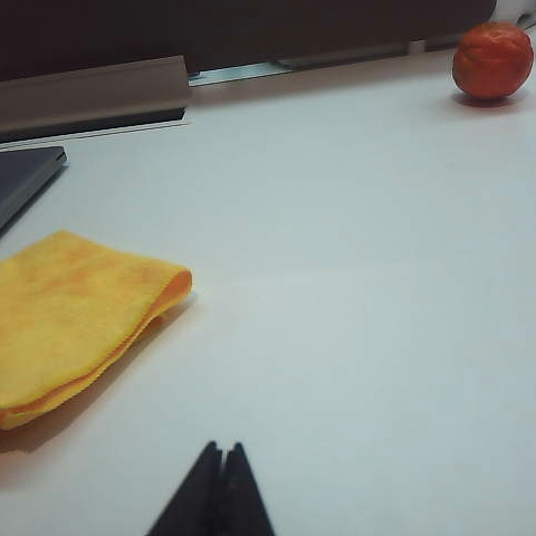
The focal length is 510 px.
<question>Still short of the yellow rag at (x=32, y=324) after the jaws advance 12 centimetres straight ahead? Reply YES or NO.</question>
<answer>YES.</answer>
<question>Does the yellow rag at (x=32, y=324) appear on the left or right relative to the tool tip?</question>
<answer>Left.</answer>
